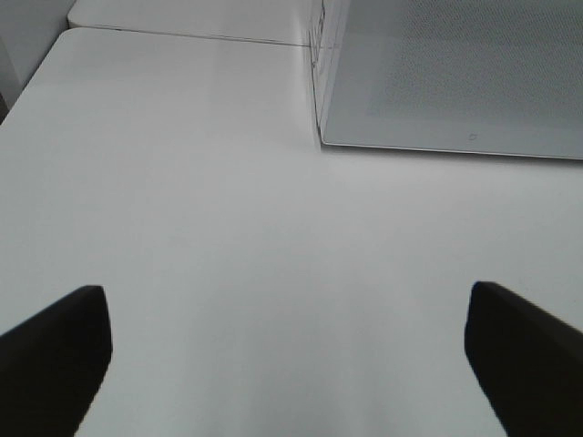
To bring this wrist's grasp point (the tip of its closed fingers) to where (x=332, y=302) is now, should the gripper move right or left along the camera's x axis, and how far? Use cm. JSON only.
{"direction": "right", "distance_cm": 3.6}

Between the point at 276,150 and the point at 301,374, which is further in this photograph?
the point at 276,150

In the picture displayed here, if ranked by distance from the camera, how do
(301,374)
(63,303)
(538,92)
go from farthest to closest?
(538,92) → (301,374) → (63,303)

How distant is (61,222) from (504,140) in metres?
0.47

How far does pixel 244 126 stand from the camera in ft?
1.78

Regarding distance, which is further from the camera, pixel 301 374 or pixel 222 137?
pixel 222 137

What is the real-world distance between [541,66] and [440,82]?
3.72 inches

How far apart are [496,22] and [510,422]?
392 millimetres

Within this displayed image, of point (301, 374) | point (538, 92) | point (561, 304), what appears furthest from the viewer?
point (538, 92)

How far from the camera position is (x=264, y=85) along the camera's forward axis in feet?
1.98

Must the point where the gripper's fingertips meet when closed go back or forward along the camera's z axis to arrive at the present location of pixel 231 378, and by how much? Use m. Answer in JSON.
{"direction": "forward", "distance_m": 0.214}

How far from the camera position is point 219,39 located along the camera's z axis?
0.67m

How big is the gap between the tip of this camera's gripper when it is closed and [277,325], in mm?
256

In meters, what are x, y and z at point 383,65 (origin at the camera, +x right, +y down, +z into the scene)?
(0.091, -0.129, 0.434)

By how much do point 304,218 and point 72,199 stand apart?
0.748ft

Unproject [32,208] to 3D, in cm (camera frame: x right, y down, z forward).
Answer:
(-24.4, 1.0, 43.1)

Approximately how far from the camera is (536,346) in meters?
0.09

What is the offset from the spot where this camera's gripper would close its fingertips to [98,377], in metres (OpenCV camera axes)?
(-0.048, 0.013, -0.007)

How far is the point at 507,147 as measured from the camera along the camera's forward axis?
516mm

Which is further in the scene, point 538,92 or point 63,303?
point 538,92

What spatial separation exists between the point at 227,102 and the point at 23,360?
0.51 metres

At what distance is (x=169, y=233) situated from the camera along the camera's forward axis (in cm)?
42.3

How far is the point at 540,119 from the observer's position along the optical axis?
487mm

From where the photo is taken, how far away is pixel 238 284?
39.0 cm

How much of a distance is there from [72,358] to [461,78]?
1.436ft

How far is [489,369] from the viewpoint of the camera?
11.0 centimetres

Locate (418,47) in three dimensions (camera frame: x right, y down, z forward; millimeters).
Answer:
(120, -141, 423)
